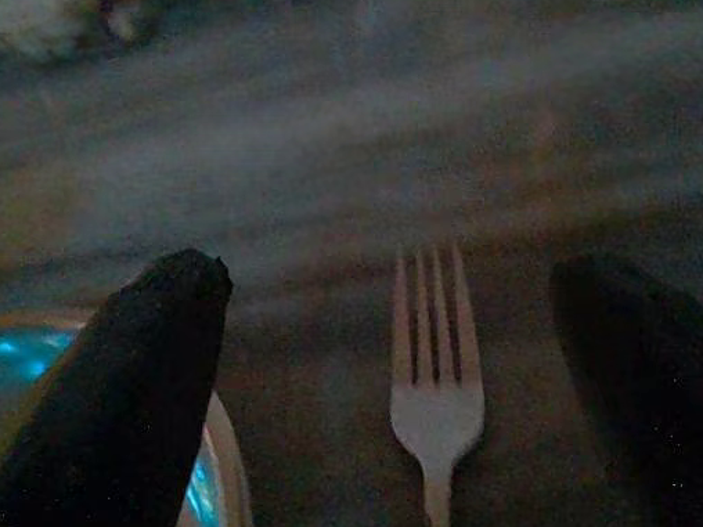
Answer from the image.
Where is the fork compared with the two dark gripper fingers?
The fork is between the two dark gripper fingers in the view.
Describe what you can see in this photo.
The scene is dim and grainy, showing a pale fork on a dark, streaky surface with a black gripper finger on each side. At the lower left, a rimmed object with shiny blue patches is partly hidden by one finger. A blurry pale thing is at the top left corner.
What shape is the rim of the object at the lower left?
Curved, like part of a circle
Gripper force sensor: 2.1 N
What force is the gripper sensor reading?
The gripper force sensor reads 2.1 N.
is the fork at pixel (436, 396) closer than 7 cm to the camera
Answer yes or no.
no
